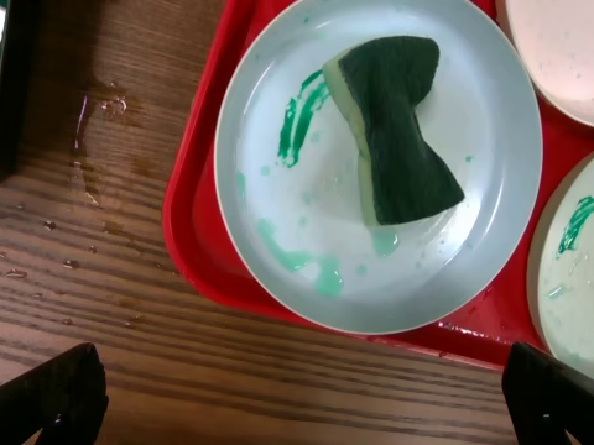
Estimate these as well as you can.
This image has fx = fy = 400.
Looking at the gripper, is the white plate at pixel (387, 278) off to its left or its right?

right

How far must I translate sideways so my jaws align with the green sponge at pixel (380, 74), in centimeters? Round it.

right 4

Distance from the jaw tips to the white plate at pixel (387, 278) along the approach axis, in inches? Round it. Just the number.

5

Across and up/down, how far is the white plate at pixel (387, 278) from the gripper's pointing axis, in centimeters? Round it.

right 5; down 6

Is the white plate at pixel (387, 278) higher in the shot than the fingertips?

yes

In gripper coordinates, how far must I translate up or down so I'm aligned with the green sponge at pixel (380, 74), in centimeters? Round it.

up 5

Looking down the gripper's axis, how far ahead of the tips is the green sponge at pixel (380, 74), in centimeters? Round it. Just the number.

13

